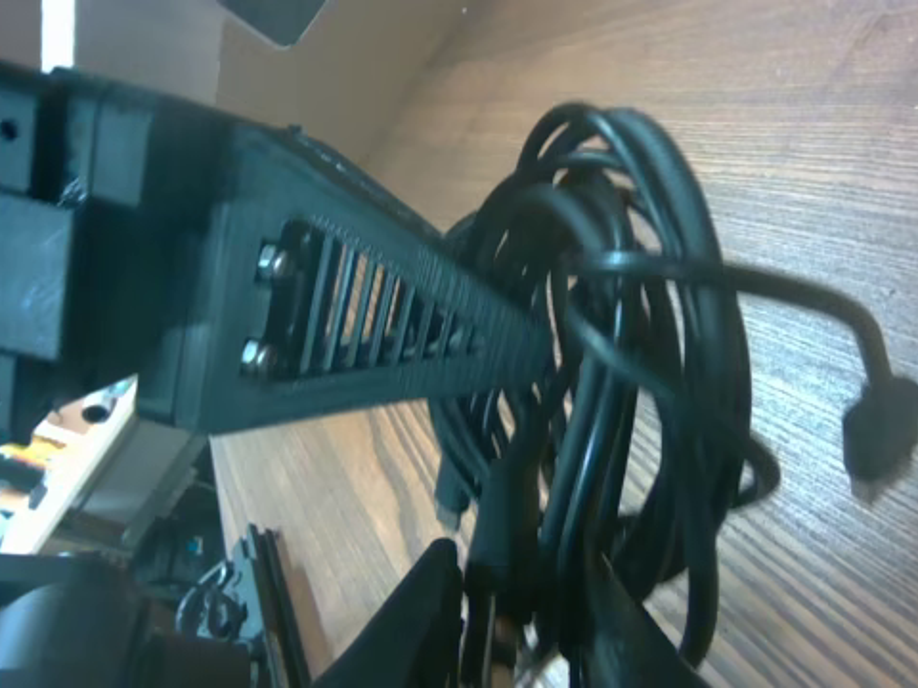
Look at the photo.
Input: Need to know how long the dark plug @ (880, 423) is before moving on. (Unit: metres)
Output: 0.041m
Input: Find the distance between the dark plug @ (880, 423) and the camera. (Unit: metres)
Output: 0.204m
